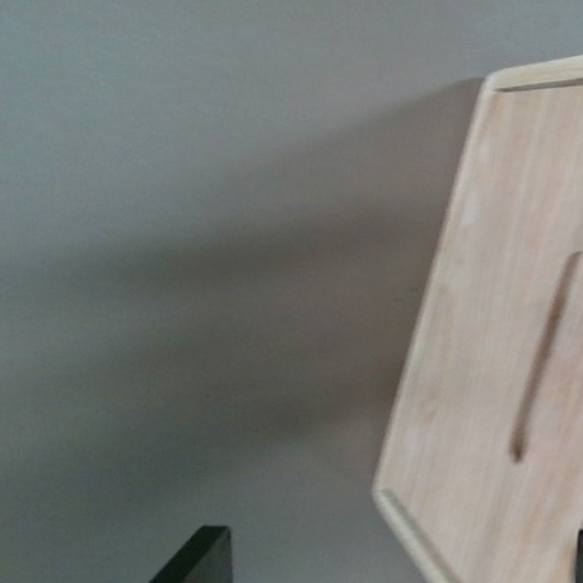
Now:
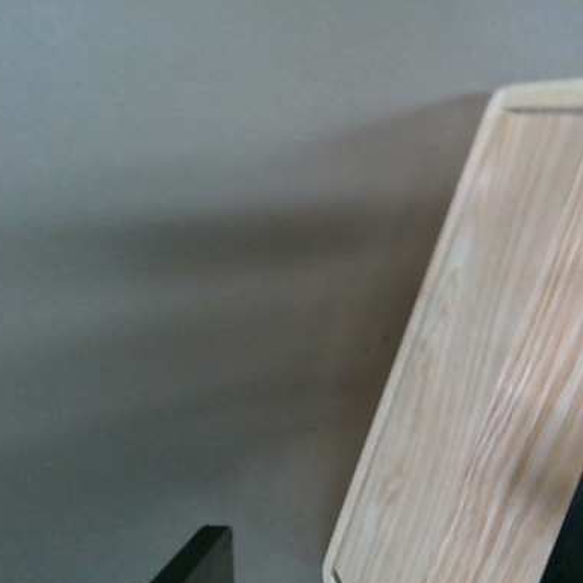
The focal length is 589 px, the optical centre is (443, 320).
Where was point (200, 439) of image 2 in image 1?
[269, 381]
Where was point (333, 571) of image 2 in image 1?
[384, 489]
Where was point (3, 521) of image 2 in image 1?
[125, 452]
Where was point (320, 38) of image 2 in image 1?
[343, 45]
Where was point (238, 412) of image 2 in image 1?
[298, 357]
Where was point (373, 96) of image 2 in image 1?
[388, 88]
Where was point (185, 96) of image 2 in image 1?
[243, 100]
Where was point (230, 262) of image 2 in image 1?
[285, 232]
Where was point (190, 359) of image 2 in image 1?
[258, 314]
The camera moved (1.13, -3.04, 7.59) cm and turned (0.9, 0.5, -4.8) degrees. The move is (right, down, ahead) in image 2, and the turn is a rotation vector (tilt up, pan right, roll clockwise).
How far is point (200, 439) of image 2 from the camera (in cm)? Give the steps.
Same point in image 1: (269, 381)
Lens distortion: small
Corrected for the turn = (269, 381) rotated by (-0.9, -0.5, 4.8) degrees = (258, 375)
Disparity in y = 375 − 439 = -64 px
Pixels from centre = 375 − 320 = 55 px
Depth = (focal length × move down − pixels from centre × move ahead) ÷ disparity = (589 × (-3.04) − 55 × 7.59) ÷ (-64) = (-1790.56 − 417.45) ÷ (-64) = -2208.01 ÷ (-64) = 34.5 cm
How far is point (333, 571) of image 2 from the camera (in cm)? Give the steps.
Same point in image 1: (384, 489)
Lens distortion: small
Corrected for the turn = (384, 489) rotated by (-0.9, -0.5, 4.8) degrees = (364, 493)
Disparity in y = 493 − 571 = -78 px
Pixels from centre = 493 − 320 = 173 px
Depth = (focal length × move down − pixels from centre × move ahead) ÷ disparity = (589 × (-3.04) − 173 × 7.59) ÷ (-78) = (-1790.56 − 1313.07) ÷ (-78) = -3103.63 ÷ (-78) = 39.8 cm
